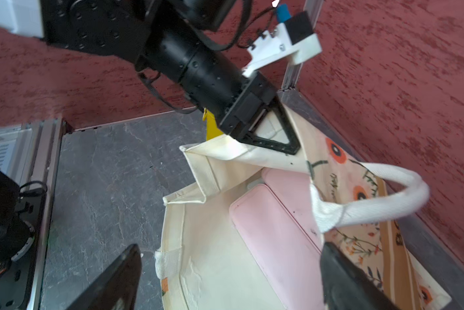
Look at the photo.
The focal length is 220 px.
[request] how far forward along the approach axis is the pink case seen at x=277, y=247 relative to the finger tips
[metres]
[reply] Something like 0.191 metres.
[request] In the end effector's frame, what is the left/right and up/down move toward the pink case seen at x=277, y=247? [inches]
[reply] Move the gripper 3.3 inches right and 9.4 inches down.
